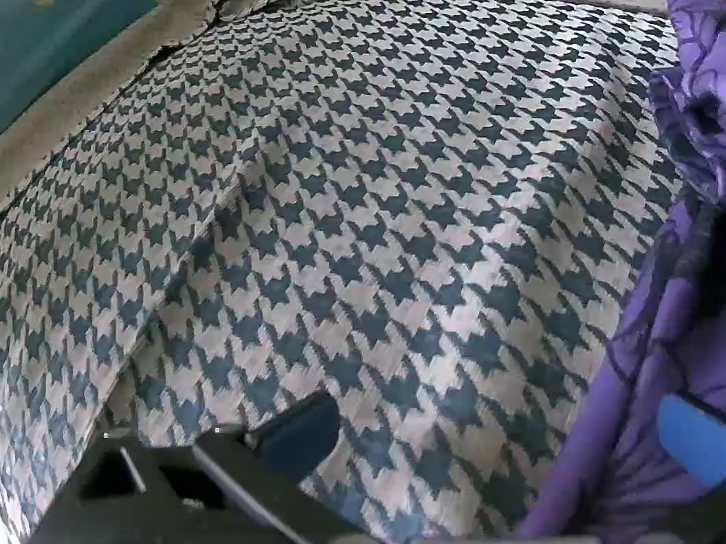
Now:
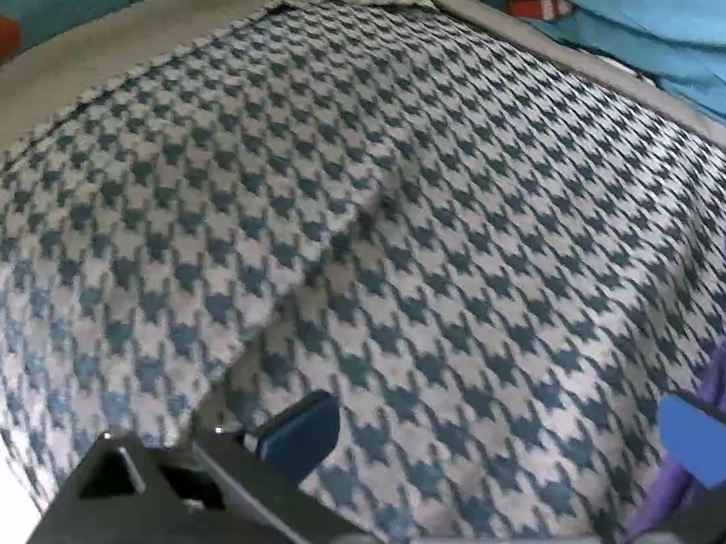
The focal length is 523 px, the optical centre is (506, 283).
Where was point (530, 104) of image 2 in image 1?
[412, 40]
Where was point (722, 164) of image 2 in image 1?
[650, 26]
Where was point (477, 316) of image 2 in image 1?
[344, 276]
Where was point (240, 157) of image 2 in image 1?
[122, 203]
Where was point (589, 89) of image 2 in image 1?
[481, 3]
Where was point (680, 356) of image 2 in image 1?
[609, 250]
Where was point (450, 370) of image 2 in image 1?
[311, 345]
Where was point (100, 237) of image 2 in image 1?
[18, 321]
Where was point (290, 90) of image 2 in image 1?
[167, 123]
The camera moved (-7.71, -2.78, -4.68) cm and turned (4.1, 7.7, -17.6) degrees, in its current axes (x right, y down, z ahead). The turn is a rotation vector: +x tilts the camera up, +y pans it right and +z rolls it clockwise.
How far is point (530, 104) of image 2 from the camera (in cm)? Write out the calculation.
Match in image 1: (412, 40)
Lens distortion: too large to triangulate
Depth ≈ 38.0 cm
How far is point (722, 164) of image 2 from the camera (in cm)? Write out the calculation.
Match in image 1: (650, 26)
Lens distortion: too large to triangulate
Depth ≈ 40.8 cm
